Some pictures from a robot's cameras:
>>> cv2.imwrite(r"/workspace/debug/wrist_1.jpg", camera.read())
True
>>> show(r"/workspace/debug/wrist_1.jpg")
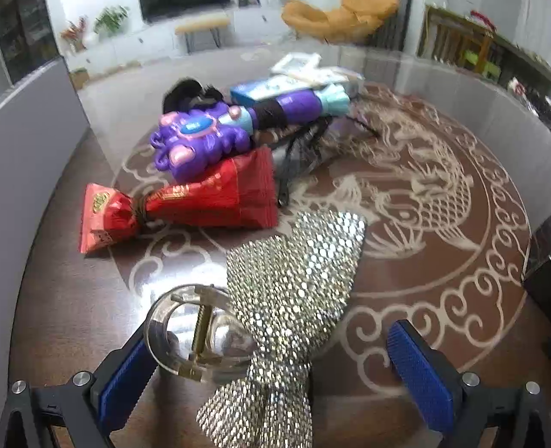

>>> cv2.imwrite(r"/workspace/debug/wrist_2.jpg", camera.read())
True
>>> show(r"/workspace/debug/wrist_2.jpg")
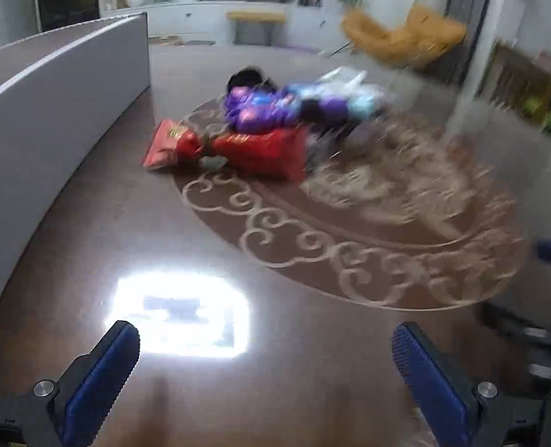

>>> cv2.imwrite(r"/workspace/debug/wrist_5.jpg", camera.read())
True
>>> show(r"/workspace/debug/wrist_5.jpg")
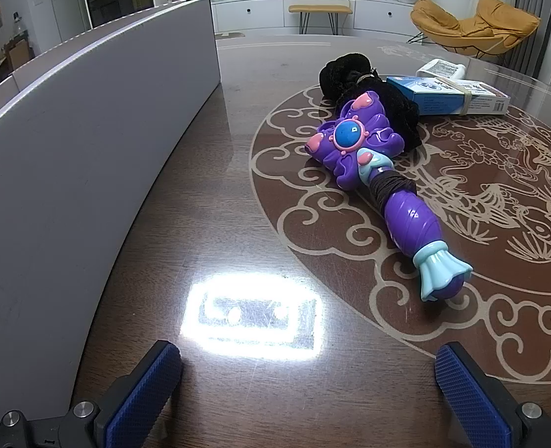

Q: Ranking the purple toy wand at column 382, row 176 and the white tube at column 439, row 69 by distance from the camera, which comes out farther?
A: The white tube.
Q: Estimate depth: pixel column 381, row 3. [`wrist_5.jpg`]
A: About 195 cm.
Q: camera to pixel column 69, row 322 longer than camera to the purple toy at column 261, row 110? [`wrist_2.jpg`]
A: No.
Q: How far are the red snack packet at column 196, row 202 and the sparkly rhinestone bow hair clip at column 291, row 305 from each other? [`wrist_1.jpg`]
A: About 8 cm.
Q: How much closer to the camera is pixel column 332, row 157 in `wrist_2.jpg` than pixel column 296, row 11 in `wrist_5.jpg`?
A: 170 cm.
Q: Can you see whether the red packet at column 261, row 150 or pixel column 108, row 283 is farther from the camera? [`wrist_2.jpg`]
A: The red packet at column 261, row 150.
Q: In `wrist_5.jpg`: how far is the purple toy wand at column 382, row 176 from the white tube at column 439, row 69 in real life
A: About 26 cm.
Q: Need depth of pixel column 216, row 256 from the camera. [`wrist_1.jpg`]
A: About 14 cm.
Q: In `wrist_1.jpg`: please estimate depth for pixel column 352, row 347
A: About 11 cm.
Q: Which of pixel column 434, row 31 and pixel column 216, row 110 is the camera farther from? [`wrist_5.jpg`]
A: Pixel column 434, row 31.
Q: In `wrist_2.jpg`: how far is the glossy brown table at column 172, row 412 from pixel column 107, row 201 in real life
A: About 16 cm.
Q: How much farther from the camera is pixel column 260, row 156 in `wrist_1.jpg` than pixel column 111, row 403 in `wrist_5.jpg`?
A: 8 cm.
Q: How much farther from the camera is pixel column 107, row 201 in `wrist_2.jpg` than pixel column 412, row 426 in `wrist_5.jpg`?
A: 12 cm.
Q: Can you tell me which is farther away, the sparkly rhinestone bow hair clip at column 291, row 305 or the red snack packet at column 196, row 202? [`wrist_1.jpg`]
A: The red snack packet.
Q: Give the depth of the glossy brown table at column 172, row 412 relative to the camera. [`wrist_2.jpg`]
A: About 12 cm.
